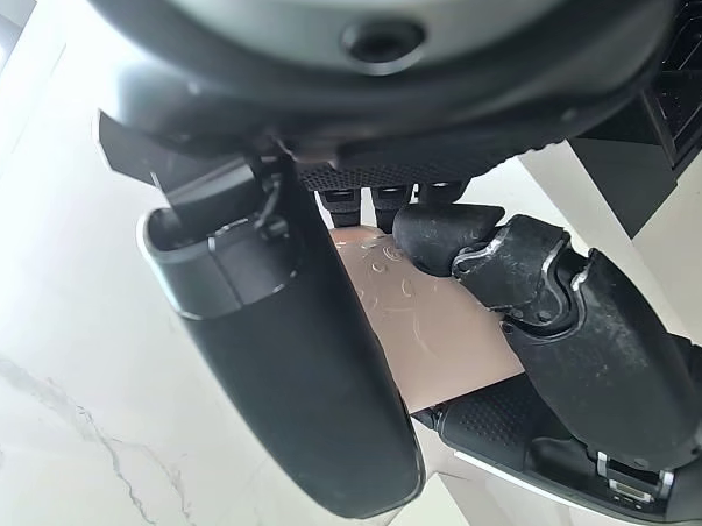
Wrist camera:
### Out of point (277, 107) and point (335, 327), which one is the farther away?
point (335, 327)

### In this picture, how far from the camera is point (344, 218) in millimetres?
133

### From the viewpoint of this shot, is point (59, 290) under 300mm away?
No

